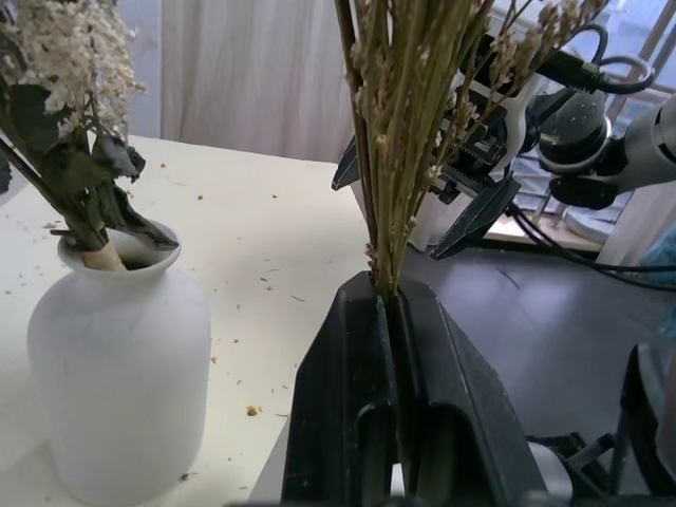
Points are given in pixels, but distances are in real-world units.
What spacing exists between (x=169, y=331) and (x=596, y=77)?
0.23 m

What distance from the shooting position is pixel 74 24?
0.13 m

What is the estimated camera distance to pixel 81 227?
167mm

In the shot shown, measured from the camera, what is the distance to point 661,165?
0.33 m

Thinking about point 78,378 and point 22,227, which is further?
point 22,227

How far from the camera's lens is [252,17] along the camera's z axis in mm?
1082

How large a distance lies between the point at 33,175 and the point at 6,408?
173mm

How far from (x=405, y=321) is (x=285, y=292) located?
33.3 cm

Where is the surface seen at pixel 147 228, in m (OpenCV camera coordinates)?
(-0.087, -0.013, 0.188)

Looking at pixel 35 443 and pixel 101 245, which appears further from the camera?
pixel 35 443

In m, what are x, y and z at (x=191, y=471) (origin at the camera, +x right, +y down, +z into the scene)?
(-0.085, 0.123, 0.238)

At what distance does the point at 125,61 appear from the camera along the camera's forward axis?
0.15m

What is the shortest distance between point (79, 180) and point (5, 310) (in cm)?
22.8

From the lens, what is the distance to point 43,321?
17.4cm

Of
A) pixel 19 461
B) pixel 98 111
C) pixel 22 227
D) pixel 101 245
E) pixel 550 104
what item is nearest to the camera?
pixel 98 111

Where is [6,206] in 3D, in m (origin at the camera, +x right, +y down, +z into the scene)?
(-0.338, -0.053, 0.417)

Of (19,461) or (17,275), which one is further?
(17,275)

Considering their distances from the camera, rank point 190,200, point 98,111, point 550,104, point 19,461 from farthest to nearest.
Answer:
1. point 190,200
2. point 550,104
3. point 19,461
4. point 98,111

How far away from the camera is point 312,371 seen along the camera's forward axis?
6.6 cm

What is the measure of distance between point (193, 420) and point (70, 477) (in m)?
0.06

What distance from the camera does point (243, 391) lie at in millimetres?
292

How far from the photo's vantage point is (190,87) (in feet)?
3.73

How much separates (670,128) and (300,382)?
37.8 cm
